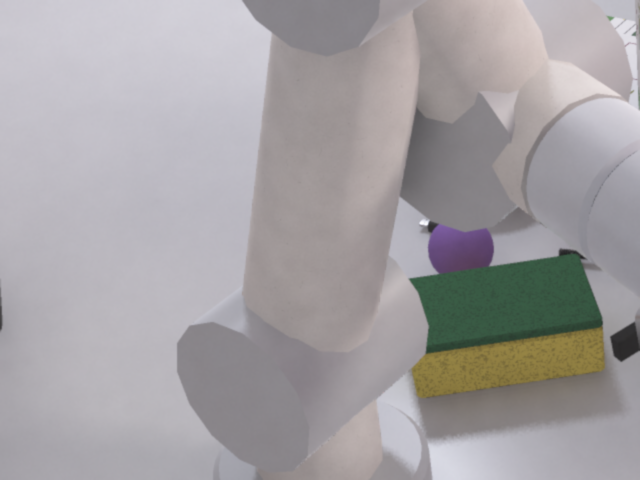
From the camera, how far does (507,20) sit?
0.846 m

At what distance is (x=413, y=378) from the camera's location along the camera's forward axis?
1.131 meters

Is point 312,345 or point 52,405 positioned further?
point 52,405

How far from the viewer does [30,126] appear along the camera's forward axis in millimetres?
1469

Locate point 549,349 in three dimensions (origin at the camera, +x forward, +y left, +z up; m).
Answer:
(1.106, -0.136, -0.065)

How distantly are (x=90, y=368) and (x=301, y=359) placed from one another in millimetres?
288

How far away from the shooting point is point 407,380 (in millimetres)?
1136

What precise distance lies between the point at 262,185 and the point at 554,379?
0.303 meters

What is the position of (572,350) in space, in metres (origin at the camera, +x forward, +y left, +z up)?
(1.108, -0.150, -0.065)

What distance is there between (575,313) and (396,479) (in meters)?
0.172

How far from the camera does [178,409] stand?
1140 millimetres

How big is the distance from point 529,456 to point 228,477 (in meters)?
0.174

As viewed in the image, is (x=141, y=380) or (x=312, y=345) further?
(x=141, y=380)

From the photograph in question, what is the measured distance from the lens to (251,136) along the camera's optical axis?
1413 mm

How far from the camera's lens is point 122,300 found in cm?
124.7

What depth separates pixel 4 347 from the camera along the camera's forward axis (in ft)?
3.995

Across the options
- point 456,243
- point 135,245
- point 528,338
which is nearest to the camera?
point 528,338

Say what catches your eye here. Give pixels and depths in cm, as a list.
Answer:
- ball (459, 249): 119.0 cm
